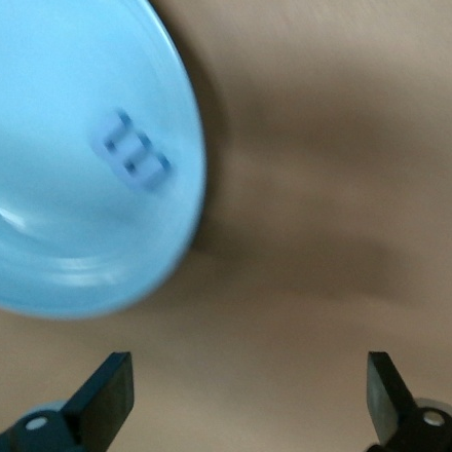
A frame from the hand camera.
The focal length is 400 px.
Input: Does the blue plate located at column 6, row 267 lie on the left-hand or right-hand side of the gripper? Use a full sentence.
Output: The blue plate located at column 6, row 267 lies to the gripper's left.
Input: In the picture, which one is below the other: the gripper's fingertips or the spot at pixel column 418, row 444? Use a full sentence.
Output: In the picture, the spot at pixel column 418, row 444 is below the gripper's fingertips.
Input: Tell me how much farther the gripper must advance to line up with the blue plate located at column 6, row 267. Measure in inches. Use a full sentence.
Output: The along-axis distance from the fingertips to the blue plate located at column 6, row 267 works out to 2.5 inches.
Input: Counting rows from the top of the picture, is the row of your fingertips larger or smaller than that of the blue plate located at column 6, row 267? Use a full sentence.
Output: The row number is larger for the fingertips.
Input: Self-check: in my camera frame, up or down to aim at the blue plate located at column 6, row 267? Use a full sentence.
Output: From the wrist cam's viewpoint, getting the tool on the blue plate located at column 6, row 267 means going up.
